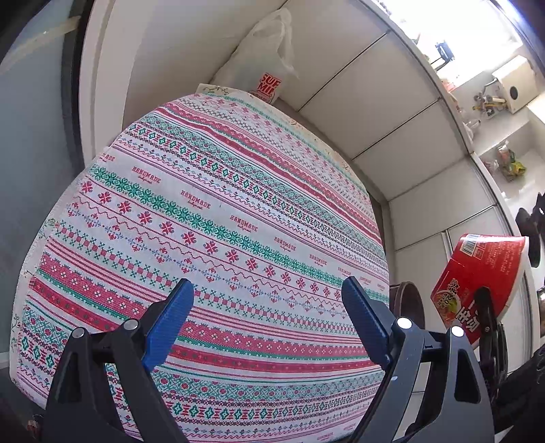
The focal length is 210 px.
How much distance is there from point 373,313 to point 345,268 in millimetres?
314

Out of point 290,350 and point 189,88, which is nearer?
point 290,350

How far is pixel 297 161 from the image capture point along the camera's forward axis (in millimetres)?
422

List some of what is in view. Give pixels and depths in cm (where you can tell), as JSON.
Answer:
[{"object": "table", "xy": [211, 218], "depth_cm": 25.9}, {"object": "red noodle bowl", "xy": [477, 273]}]

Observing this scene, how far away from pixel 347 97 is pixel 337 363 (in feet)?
3.343

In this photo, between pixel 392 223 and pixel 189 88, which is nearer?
pixel 189 88

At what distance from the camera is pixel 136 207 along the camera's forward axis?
20.6cm

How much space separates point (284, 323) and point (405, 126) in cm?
107.5

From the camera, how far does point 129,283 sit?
0.173m

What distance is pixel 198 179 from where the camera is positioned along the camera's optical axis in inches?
10.51

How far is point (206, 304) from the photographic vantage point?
213 mm

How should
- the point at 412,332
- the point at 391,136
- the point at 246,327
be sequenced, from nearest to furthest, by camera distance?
1. the point at 412,332
2. the point at 246,327
3. the point at 391,136

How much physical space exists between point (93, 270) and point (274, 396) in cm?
25.8

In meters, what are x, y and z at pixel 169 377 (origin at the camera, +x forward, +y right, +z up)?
(0.155, -0.101, -0.154)

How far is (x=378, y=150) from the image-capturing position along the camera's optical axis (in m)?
0.980

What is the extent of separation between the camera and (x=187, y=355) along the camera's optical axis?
17.6 cm

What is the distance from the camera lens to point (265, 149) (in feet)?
1.236

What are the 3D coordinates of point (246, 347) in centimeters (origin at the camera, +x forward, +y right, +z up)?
(21.8, -2.6, -14.4)
